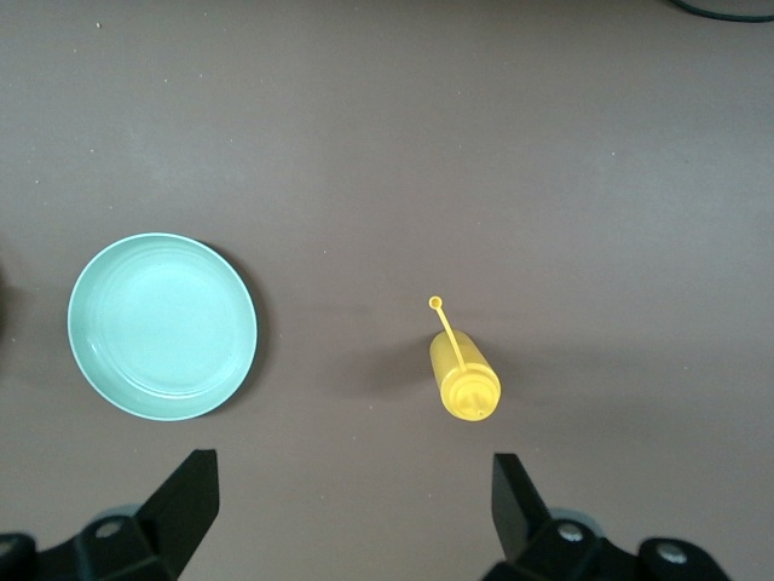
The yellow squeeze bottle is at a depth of thirty-six centimetres.
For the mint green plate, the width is twenty centimetres.
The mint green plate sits fifty centimetres from the camera.
